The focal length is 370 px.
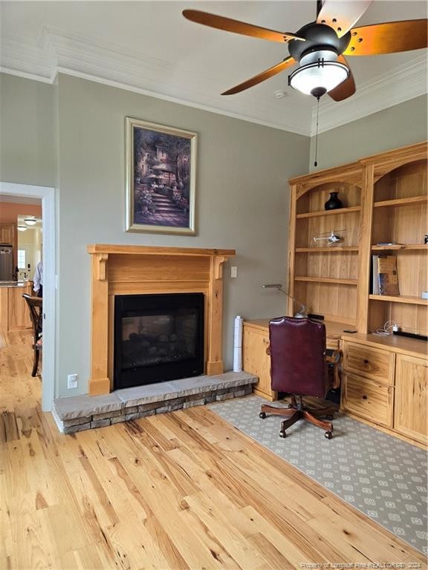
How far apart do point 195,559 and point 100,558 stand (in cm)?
45

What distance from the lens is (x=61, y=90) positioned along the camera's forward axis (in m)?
3.11

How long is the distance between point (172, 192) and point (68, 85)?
125 cm

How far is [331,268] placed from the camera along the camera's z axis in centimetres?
429

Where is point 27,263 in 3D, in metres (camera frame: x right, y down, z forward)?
(-6.81, -0.80, 13.45)

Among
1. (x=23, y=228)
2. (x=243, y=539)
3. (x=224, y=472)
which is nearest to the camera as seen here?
(x=243, y=539)

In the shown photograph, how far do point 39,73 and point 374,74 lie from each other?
308cm

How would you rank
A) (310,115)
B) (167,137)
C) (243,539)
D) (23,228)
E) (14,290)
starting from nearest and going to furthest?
(243,539) < (167,137) < (310,115) < (14,290) < (23,228)

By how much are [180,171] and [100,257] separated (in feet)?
4.06

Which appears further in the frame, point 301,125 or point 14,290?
point 14,290

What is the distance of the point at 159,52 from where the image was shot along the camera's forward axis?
126 inches

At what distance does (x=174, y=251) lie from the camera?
11.6 feet

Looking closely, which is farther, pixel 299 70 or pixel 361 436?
pixel 361 436

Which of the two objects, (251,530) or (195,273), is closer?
(251,530)

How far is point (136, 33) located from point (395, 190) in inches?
107

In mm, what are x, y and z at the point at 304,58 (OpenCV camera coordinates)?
(496, -1246, 2018)

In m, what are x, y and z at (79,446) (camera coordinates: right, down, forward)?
(-1.02, 1.22, 2.78)

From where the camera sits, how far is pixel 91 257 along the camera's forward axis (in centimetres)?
329

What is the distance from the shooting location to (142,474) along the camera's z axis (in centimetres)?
244

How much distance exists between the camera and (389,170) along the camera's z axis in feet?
10.9

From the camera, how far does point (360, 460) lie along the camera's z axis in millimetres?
2646

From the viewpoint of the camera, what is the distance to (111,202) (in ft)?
11.1

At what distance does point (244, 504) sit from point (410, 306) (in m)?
2.40
